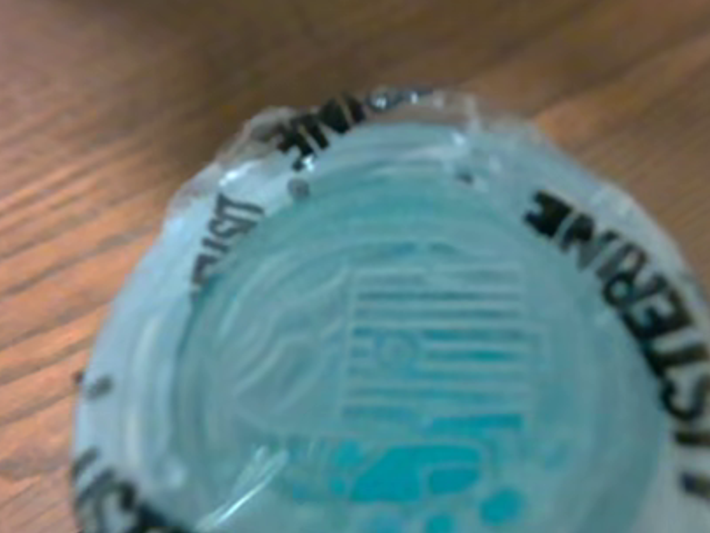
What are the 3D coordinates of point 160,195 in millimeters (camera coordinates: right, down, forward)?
(-69, -25, 216)

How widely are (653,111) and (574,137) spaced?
35 mm

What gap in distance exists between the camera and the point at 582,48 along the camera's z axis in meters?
0.21

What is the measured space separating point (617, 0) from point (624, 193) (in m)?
0.07

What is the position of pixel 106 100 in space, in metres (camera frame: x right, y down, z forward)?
(-0.087, -0.058, 0.213)

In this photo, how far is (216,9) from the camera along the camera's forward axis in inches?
8.34

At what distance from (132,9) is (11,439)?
15.9 centimetres

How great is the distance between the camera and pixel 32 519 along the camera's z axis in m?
0.22

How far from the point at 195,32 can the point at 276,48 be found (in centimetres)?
2.8

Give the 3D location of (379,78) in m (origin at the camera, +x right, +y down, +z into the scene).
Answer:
(0.010, -0.070, 0.213)

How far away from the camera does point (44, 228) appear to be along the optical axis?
0.22 meters

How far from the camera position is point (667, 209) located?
216 mm

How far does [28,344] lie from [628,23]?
0.835ft

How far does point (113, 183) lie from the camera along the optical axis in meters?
0.21

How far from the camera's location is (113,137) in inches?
8.44

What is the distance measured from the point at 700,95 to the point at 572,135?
0.186 feet

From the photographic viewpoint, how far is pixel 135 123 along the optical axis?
21.4 cm

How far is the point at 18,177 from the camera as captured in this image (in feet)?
0.70
